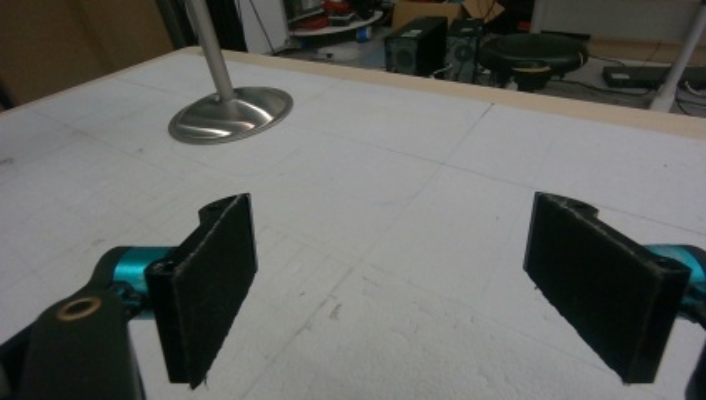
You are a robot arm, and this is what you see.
what's the gap in depth from the point at <398, 355> to the point at <475, 99>
[a] 6.5 centimetres
[b] 21.8 centimetres
[c] 11.9 centimetres
-> [b] 21.8 centimetres
How far away does the point at <598, 32> sit from the point where this was shot?
[a] 154.5 centimetres
[b] 1203.3 centimetres
[c] 306.2 centimetres
[d] 607.0 centimetres
-> [a] 154.5 centimetres
I'd like the distance from the camera to the point at <570, 157>.
[a] 59.9 centimetres
[b] 14.6 centimetres
[c] 7.2 centimetres
[d] 29.6 centimetres
-> [d] 29.6 centimetres
Tell me the distance from the viewpoint to the point at <601, 109>.
[a] 35.9 centimetres
[b] 56.0 centimetres
[c] 23.1 centimetres
-> [a] 35.9 centimetres
The point at <513, 335> — depth?
[a] 18.2 centimetres
[b] 8.6 centimetres
[c] 81.8 centimetres
[d] 38.6 centimetres
-> [a] 18.2 centimetres
What distance separates the point at <79, 125> from the camera?
[a] 22.0 centimetres
[b] 45.8 centimetres
-> [b] 45.8 centimetres
How far does the point at <79, 125> sit from the point at <601, 109>?
[a] 10.6 centimetres
[b] 19.0 centimetres
[c] 60.6 centimetres
[d] 33.9 centimetres
-> [c] 60.6 centimetres
